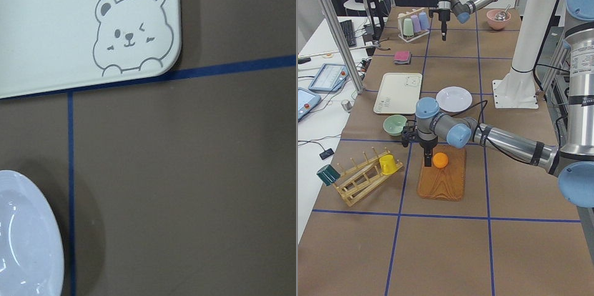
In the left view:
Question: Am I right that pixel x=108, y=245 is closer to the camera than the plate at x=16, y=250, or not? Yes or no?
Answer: yes

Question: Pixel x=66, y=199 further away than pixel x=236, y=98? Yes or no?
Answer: yes

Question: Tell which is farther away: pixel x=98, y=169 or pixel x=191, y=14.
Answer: Probably pixel x=98, y=169.

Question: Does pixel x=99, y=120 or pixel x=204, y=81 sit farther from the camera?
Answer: Pixel x=99, y=120 is the more distant one.

